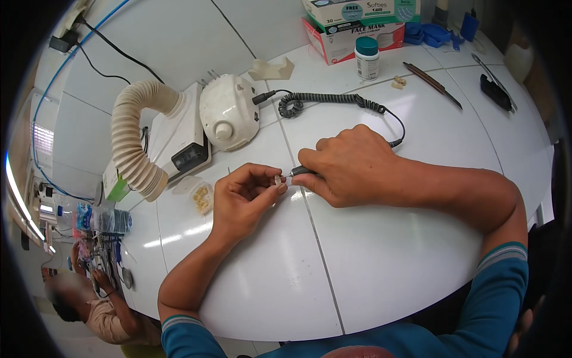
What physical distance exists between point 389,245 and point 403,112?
787 millimetres

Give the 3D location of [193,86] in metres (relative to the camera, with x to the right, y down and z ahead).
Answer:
(-0.224, -0.238, 0.353)

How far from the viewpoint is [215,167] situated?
14.25 inches

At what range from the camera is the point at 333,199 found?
22.8 cm

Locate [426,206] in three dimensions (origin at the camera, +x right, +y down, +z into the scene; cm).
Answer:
(16.8, 2.5, 17.1)

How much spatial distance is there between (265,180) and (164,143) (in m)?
0.266

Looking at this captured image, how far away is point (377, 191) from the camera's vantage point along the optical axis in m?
0.191

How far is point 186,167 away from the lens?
0.335 metres

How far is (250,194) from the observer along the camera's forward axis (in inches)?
11.57

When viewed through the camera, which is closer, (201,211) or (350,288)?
(350,288)

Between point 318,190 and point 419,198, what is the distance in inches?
5.22

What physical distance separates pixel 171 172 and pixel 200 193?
0.082 m

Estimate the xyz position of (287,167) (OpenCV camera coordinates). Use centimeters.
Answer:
(0.1, -3.0, 30.6)

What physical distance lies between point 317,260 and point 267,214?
0.109 metres

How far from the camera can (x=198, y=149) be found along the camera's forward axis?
31.5cm

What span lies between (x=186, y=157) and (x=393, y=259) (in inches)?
15.71

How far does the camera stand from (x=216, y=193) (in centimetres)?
24.6

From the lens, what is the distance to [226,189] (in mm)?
244

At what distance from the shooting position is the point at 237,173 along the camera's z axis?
249mm
